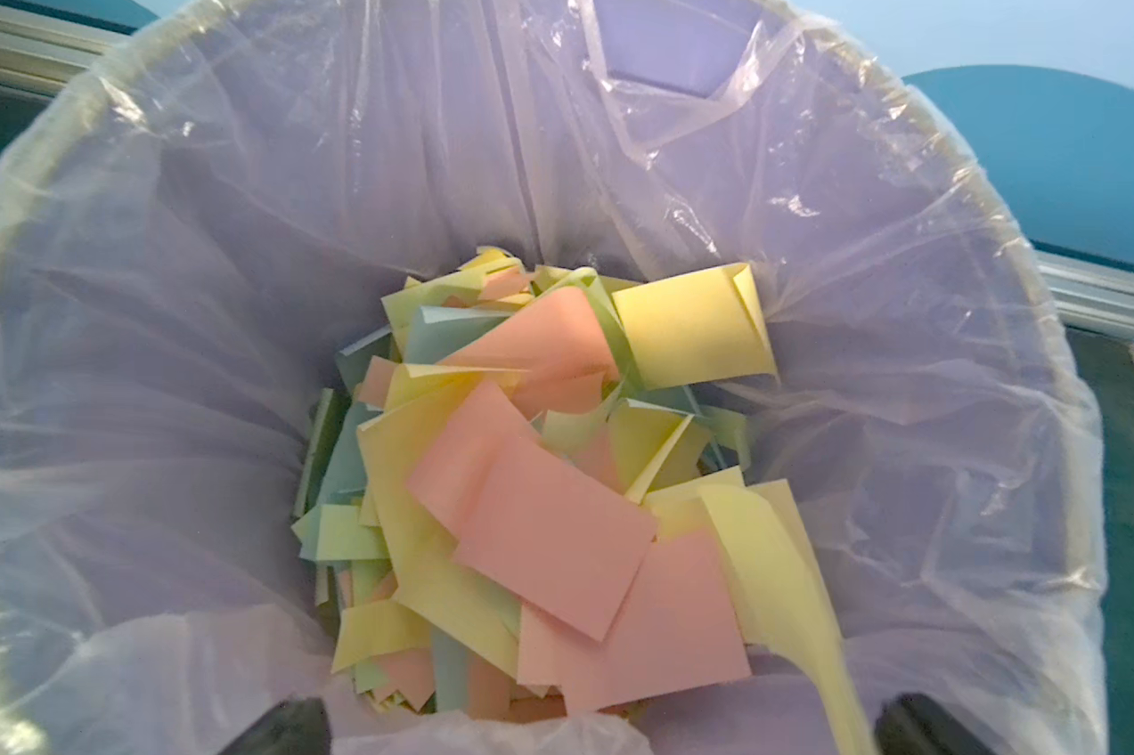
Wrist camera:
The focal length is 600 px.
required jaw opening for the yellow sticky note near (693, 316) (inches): 2.3
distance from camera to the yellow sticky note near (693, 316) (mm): 264
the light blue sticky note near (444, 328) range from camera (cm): 24.5
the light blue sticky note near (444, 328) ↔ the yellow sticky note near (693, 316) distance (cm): 10.7
